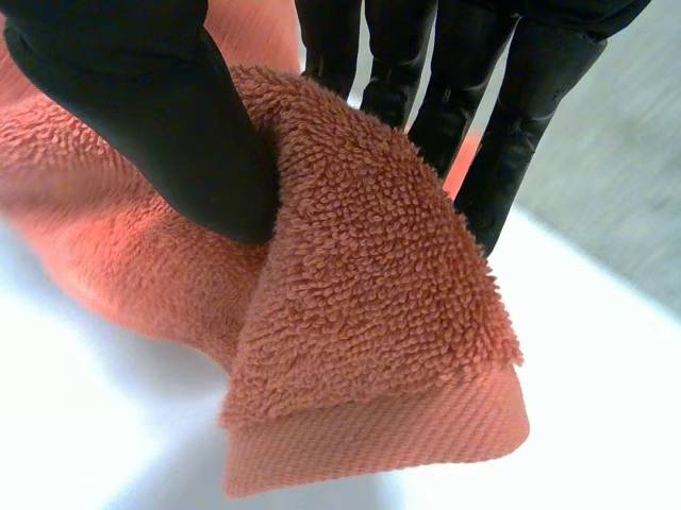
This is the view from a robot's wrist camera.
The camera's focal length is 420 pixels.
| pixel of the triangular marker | Not in frame. |
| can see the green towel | No. |
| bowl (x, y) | Can't see any bowl. |
| depth at the spot at <655, 120> | 48.4 cm. |
| the table located at <596, 319> range from camera | 43.4 cm. |
